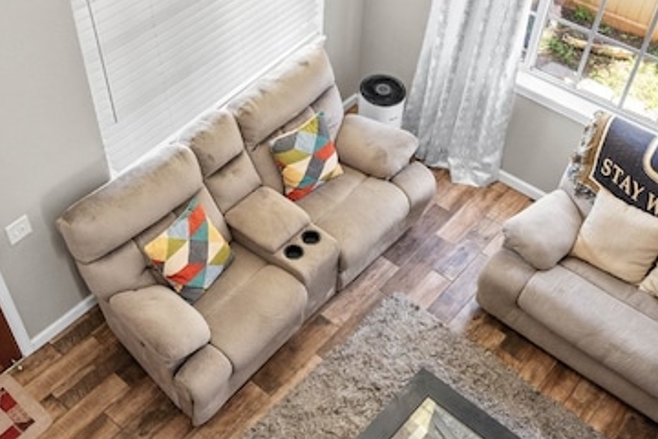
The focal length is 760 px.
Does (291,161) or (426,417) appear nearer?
(426,417)

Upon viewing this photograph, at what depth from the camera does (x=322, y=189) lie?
4.39 metres

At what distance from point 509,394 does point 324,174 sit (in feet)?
5.14

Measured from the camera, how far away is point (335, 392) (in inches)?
151

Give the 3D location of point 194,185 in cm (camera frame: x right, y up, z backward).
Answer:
(-67, 17, -378)

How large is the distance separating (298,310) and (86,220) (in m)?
1.12

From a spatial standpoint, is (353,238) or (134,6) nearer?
(134,6)

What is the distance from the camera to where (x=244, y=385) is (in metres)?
3.85

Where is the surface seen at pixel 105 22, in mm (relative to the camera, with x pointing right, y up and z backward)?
(-981, 858, -3334)

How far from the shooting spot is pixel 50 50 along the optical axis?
3167 mm

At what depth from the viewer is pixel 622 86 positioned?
448 cm

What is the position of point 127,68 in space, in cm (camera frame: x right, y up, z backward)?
(-95, 71, -359)

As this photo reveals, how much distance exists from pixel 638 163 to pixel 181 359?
2.46m

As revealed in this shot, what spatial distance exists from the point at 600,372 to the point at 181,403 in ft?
6.86

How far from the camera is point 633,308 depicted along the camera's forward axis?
3.83 metres

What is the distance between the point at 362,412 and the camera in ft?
12.3

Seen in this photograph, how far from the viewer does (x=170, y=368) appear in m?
3.45

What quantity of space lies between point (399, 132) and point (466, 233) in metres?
0.78

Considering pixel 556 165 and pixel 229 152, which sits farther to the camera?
pixel 556 165

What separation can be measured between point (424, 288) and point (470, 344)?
0.46m

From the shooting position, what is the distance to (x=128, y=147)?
12.7 feet
